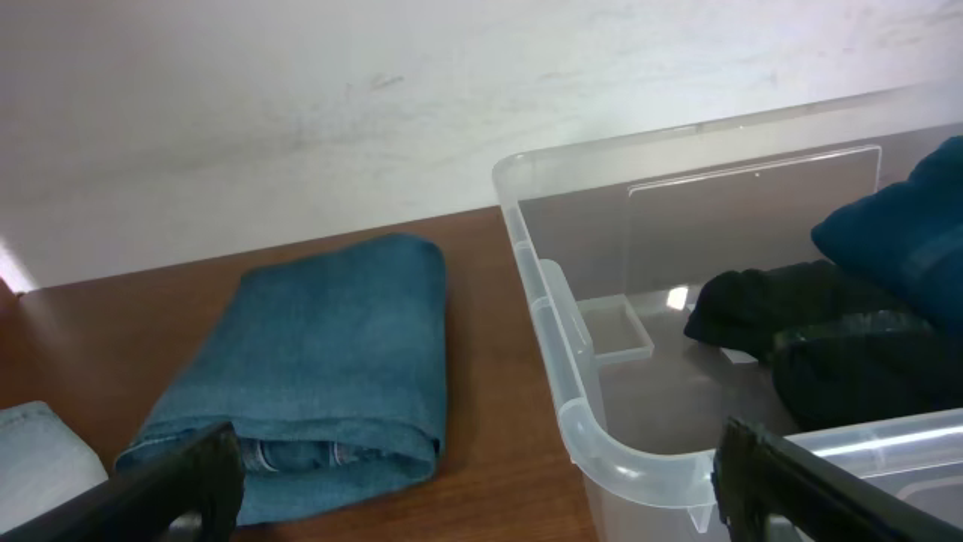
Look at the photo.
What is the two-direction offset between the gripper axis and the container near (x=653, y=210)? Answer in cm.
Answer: The alignment correction needed for the container near (x=653, y=210) in the gripper's own frame is 13.1 centimetres right and 4.9 centimetres down.
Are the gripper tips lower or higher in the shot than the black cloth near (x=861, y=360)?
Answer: The gripper tips are lower in the shot.
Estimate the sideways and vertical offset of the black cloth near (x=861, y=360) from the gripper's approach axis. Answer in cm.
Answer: To center the black cloth near (x=861, y=360) on the tool axis, the gripper moves 20.4 centimetres right and 8.5 centimetres down.
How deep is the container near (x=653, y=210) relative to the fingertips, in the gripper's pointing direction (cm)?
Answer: For the fingertips to be even with the container, the arm must advance 28.6 centimetres.
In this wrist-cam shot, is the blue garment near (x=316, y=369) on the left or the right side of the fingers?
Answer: For alignment with the blue garment near (x=316, y=369), the direction of travel is left.
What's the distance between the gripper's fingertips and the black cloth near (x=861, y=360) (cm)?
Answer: The black cloth near (x=861, y=360) lies roughly 26.3 centimetres from the fingertips.
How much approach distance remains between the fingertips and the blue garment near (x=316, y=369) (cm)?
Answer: The axial distance from the jaws to the blue garment near (x=316, y=369) is 18.6 centimetres.
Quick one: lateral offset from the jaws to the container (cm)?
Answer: For the fingers to line up with the container, the hand should shift 13.1 centimetres right.
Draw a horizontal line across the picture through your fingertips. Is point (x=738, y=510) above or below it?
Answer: Point (x=738, y=510) appears below the fingertips in the picture.
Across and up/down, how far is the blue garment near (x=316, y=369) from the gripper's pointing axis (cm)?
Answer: To center the blue garment near (x=316, y=369) on the tool axis, the gripper moves 10.8 centimetres left and 12.4 centimetres down.
